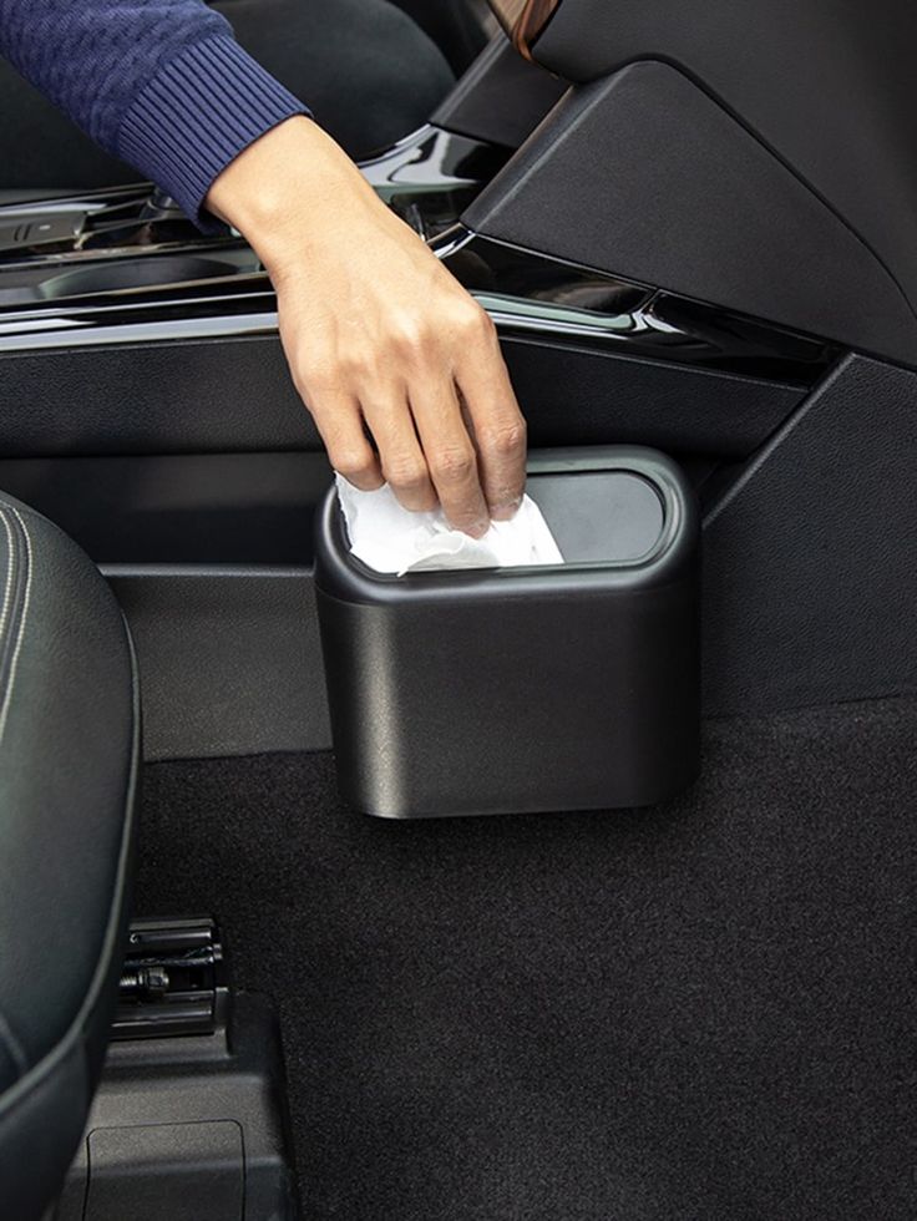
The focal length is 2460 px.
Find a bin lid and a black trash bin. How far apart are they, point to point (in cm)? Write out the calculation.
Bin lid: at (599, 513), depth ≈ 124.8 cm
Black trash bin: at (525, 657), depth ≈ 123.3 cm
Gap across the image ≈ 8.2 cm
Depth gap = 124.8 − 123.3 = 1.5 cm
Straight-line distance = √(gap across the image² + depth gap²) = √(8.2² + 1.5²) = 8.3 cm
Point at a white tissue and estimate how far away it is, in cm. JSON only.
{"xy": [436, 537], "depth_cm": 119.9}
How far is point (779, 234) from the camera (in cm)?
120.7
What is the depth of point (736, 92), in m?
1.18
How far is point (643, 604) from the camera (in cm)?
121.4
